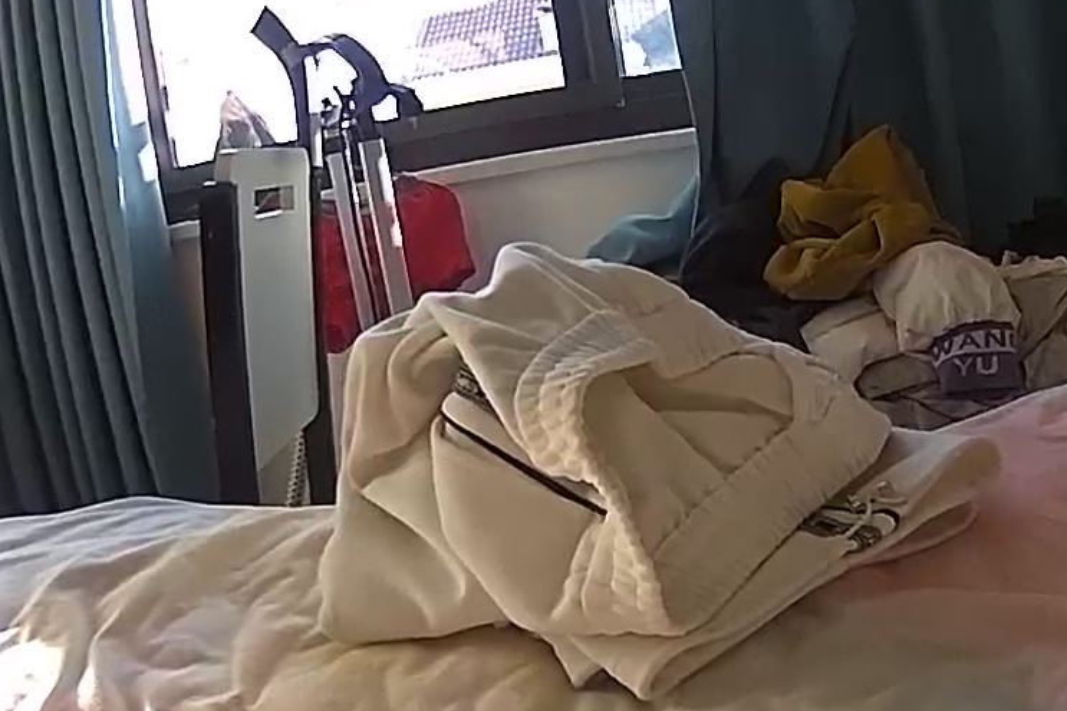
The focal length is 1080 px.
farther of the red garment @ (x=434, y=240) and the cream garment @ (x=578, y=460)	the red garment
the cream garment @ (x=578, y=460) real-world length	35 centimeters
